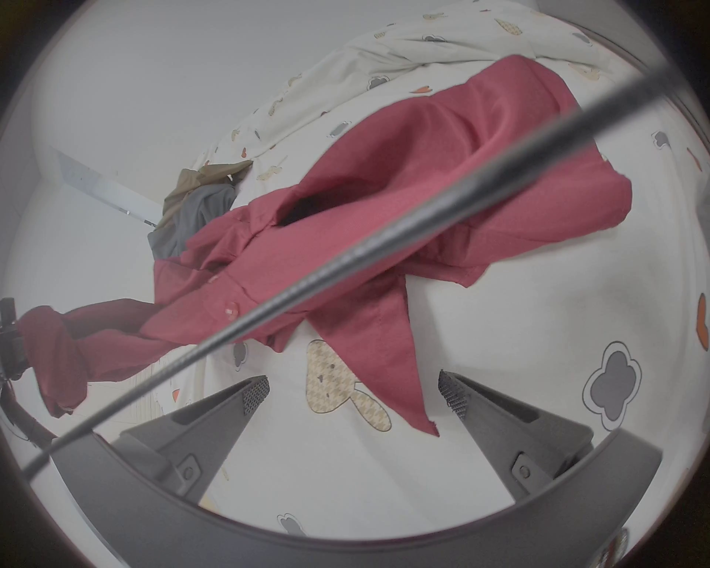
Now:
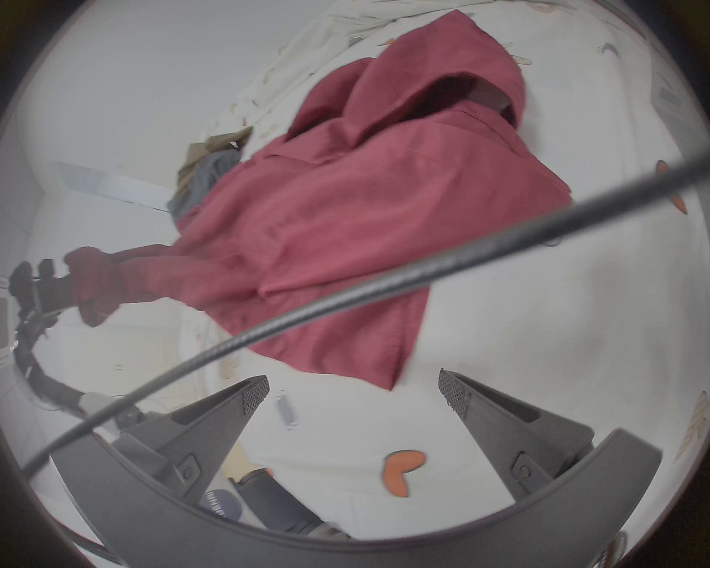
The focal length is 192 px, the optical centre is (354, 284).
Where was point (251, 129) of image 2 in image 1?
[250, 163]
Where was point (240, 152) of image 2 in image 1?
[236, 189]
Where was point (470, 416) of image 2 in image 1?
on the gripper
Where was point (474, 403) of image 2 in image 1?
on the gripper
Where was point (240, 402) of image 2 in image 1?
on the gripper
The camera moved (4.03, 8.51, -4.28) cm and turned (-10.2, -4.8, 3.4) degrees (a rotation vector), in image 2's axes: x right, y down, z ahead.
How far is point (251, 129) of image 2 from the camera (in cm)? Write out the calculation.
Match in image 1: (250, 163)
Lens distortion: too large to triangulate
Estimated depth ~ 48.5 cm
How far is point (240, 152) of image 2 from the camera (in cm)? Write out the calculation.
Match in image 1: (236, 189)
Lens distortion: too large to triangulate
Estimated depth ~ 49.5 cm
